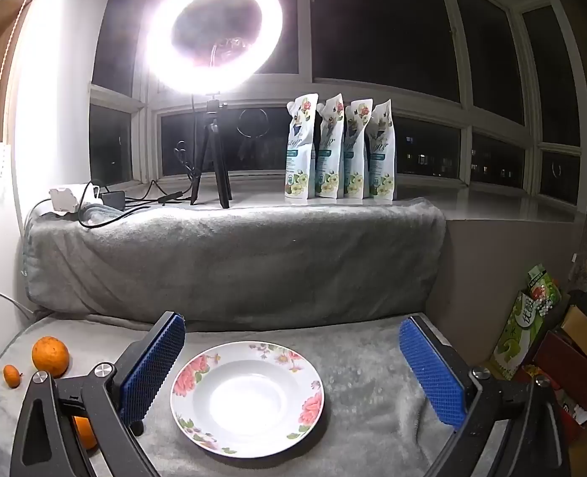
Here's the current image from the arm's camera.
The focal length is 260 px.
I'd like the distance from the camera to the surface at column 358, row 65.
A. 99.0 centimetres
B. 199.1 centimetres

A

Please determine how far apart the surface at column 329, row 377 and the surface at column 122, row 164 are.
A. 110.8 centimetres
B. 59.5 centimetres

A

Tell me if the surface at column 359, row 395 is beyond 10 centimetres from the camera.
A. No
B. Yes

B

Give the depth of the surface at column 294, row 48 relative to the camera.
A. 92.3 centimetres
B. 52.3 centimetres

A

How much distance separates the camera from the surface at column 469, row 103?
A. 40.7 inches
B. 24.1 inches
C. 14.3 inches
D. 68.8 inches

A

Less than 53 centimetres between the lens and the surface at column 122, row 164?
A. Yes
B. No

B

